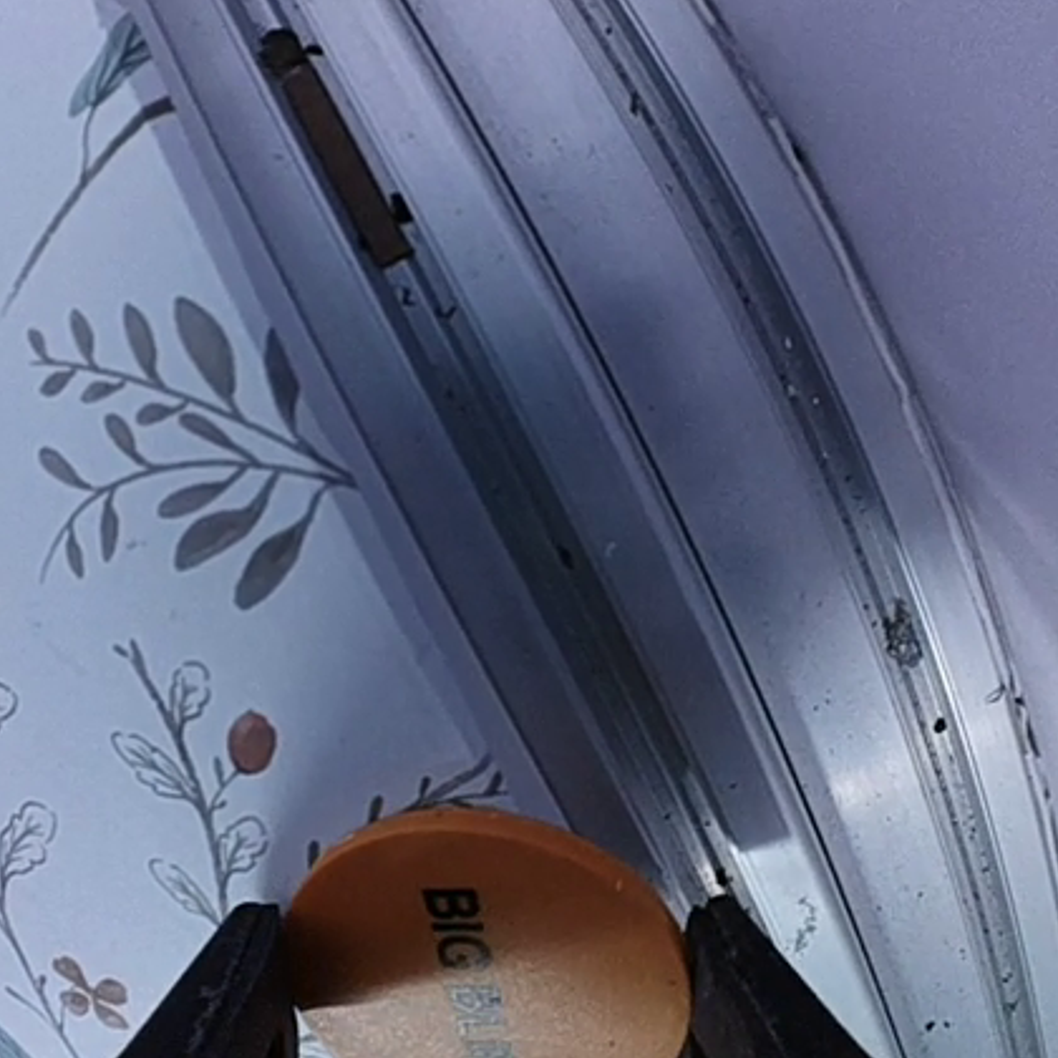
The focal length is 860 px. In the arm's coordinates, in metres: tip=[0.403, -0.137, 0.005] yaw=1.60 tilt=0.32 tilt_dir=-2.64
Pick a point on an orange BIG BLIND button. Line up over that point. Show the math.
Orange BIG BLIND button: pixel (487, 963)
Spot straight below the gripper: (489, 943)
Offset right in the image ≈ 0.002 m
Offset up in the image ≈ 0.009 m (measured parallel to the ground, though from here the point appears below the landing spot)
Image right, in the arm's axes = (cos(yaw), sin(yaw)) = (cos(1.60), sin(1.60)) = (-0.029, 1.000)
Image up, in the arm's axes = (-sin(yaw), cos(yaw)) = (-1.000, -0.029)
Move = offset right · image right + offset up · image up = 0.002 · (-0.029, 1.000) + 0.009 · (-1.000, -0.029) = (-0.009, 0.002) m
Target = tip + move = (0.403, -0.137) + (-0.009, 0.002) = (0.394, -0.135) m
Distance to move = √((-0.009)² + 0.002²) = 0.009 m
Lined up before moving (within 0.02 m)? 0.009 < 0.02, so yes
